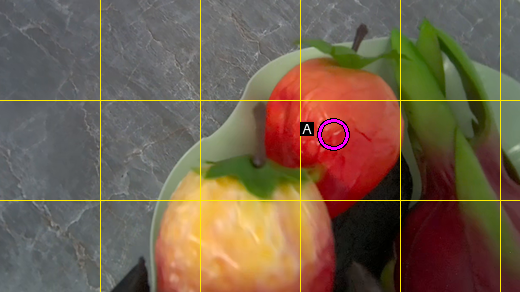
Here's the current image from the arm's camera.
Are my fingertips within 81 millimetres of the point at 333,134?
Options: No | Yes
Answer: Yes
